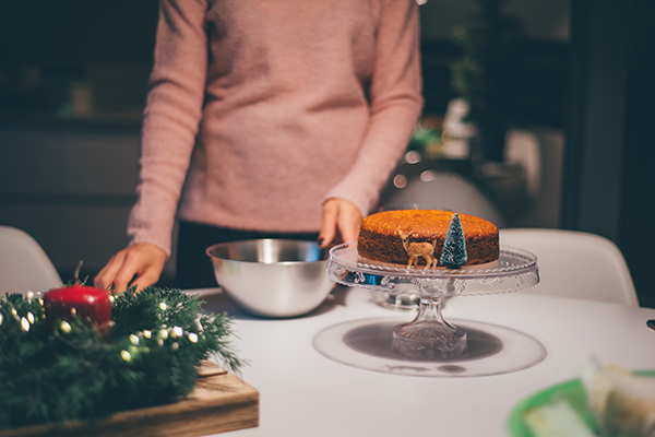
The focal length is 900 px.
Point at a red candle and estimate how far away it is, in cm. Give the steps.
Location: (80, 306)
Opposite edges: (44, 299), (110, 310)
Span in pixels = sqrt((110 - 44)**2 + (310 - 299)**2) = 67 px
Real span ~ 7.8 cm
Distance = focal length * real span / span in pixels = 900 * 7.8 / 67 = 104.8 cm
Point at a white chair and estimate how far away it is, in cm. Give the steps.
Location: (575, 264)
Opposite edges: (500, 232), (635, 291)
Span in pixels = sqrt((635 - 500)**2 + (291 - 232)**2) = 147 px
Real span ~ 29.9 cm
Distance = focal length * real span / span in pixels = 900 * 29.9 / 147 = 183.1 cm
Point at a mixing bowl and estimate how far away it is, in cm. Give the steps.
Location: (272, 275)
Opposite edges: (214, 267), (333, 285)
Span in pixels = sqrt((333 - 214)**2 + (285 - 267)**2) = 120 px
Real span ~ 18.5 cm
Distance = focal length * real span / span in pixels = 900 * 18.5 / 120 = 138.8 cm
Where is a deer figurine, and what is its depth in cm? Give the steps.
Location: (418, 250)
Opposite edges: (399, 234), (436, 264)
Span in pixels = sqrt((436 - 399)**2 + (264 - 234)**2) = 48 px
Real span ~ 6.6 cm
Distance = focal length * real span / span in pixels = 900 * 6.6 / 48 = 123.8 cm
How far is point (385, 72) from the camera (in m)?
1.786
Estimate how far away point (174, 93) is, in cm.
164.6
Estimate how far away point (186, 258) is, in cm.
182.0
